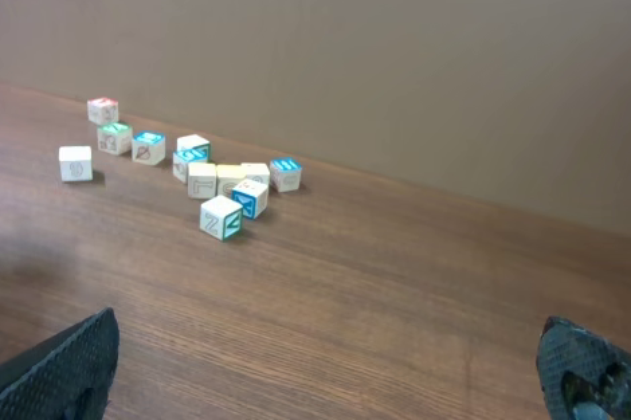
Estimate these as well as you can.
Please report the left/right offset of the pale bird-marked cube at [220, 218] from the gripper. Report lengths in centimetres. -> left: 10.6
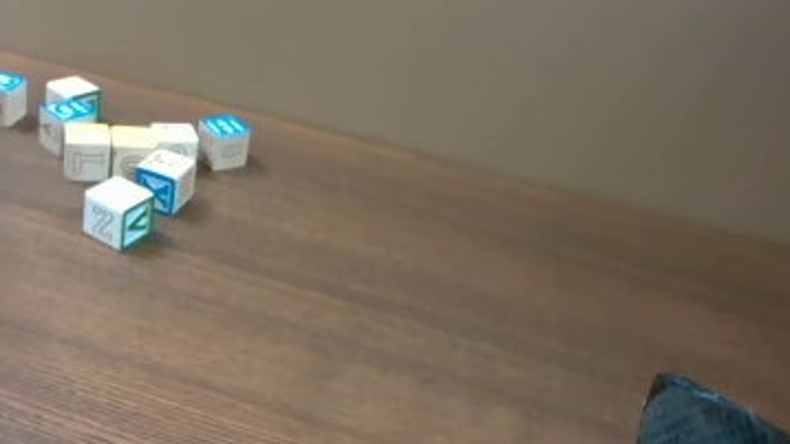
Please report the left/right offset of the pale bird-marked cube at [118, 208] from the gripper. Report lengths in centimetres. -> left: 10.6
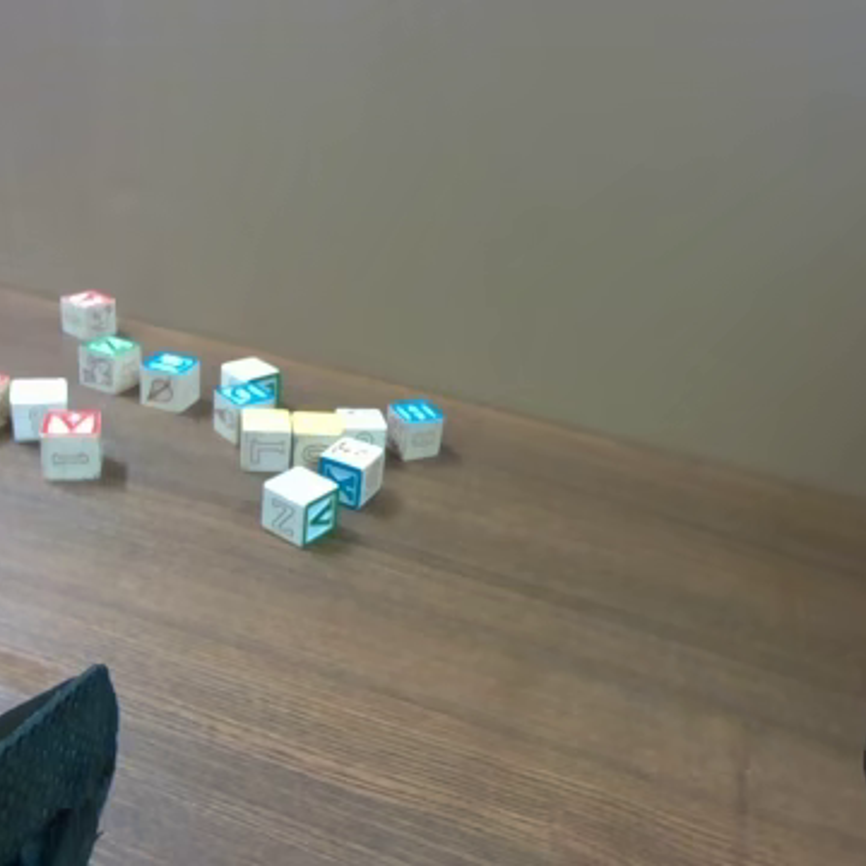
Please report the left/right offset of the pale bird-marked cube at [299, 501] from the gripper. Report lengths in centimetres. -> left: 10.6
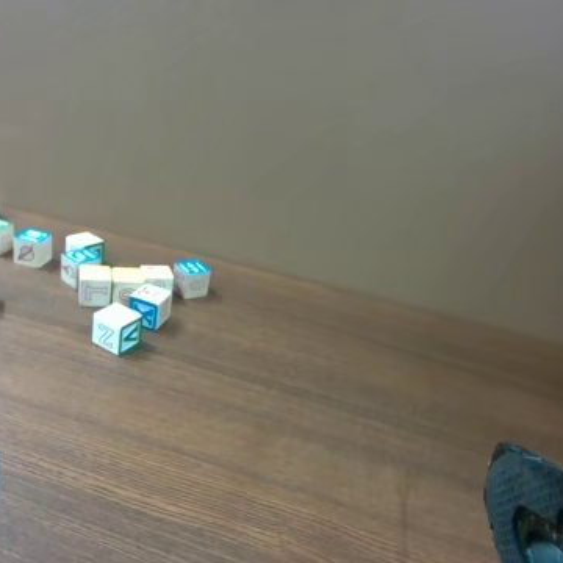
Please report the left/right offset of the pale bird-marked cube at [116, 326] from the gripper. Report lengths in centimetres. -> left: 10.6
